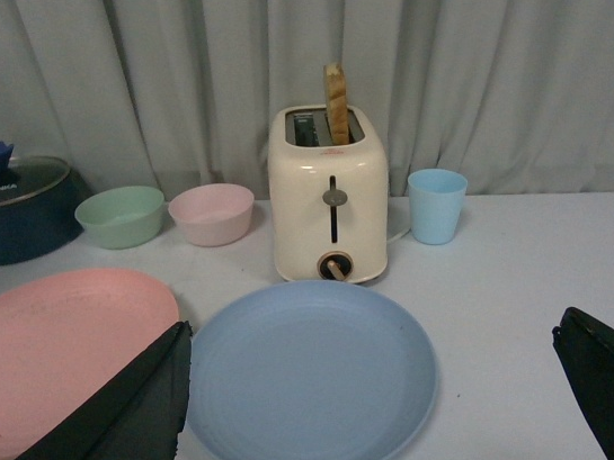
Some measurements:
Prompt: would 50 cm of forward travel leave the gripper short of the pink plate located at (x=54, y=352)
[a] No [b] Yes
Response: [a] No

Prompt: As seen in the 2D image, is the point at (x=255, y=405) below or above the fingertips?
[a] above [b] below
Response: [b] below

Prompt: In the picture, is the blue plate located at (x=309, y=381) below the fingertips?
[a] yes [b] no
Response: [a] yes

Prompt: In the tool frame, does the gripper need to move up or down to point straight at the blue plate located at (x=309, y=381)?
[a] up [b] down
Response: [b] down

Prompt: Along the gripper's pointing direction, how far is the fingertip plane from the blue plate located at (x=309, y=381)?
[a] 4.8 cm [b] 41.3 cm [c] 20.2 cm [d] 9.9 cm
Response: [c] 20.2 cm

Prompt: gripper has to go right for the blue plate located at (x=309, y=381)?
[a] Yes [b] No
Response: [b] No

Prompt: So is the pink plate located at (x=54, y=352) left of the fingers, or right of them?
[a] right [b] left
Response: [b] left

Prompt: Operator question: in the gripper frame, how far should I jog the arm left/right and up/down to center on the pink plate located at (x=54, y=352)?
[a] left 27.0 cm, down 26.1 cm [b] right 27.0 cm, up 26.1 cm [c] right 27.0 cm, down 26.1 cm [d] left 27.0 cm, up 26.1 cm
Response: [a] left 27.0 cm, down 26.1 cm

